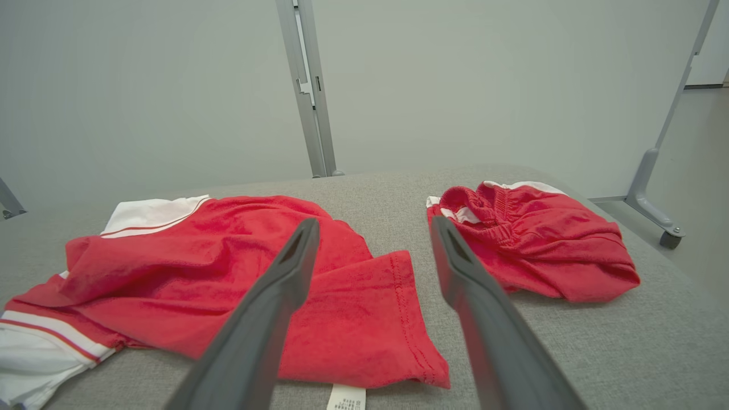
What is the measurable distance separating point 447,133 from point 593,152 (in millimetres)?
451

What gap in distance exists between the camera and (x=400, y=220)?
351 mm

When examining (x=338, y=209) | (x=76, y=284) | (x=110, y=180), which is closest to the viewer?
(x=76, y=284)

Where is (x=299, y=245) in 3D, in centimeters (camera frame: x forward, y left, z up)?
(9.4, 2.1, -1.4)

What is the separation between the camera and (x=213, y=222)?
34.8cm

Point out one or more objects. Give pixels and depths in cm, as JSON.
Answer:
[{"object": "wheeled frame leg", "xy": [640, 185], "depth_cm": 84.7}]

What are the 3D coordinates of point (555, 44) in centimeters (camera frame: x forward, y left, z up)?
(67.7, -47.8, 39.7)

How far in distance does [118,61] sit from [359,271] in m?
0.856

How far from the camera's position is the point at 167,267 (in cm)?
25.4

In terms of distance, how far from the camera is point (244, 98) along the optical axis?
2.381 ft

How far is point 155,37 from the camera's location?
2.145 ft

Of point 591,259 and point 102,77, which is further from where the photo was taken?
point 102,77

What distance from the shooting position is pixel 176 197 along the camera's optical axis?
0.478 m

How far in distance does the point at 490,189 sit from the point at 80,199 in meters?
1.162

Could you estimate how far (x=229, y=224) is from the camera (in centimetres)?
34.2

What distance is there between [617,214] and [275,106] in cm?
112.7

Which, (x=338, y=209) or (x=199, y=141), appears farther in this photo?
(x=199, y=141)

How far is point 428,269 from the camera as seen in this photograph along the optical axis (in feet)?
0.911
